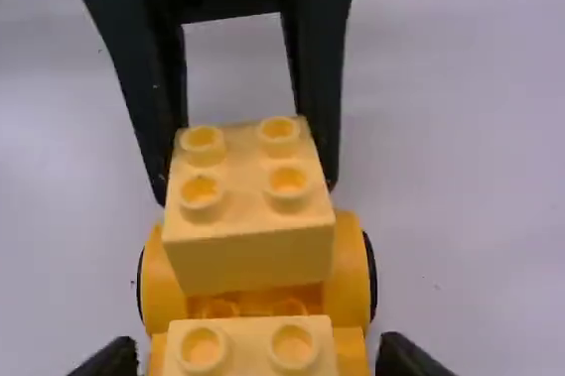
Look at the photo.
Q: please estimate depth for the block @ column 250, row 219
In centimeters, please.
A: 7.4 centimeters
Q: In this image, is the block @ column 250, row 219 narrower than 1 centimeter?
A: no
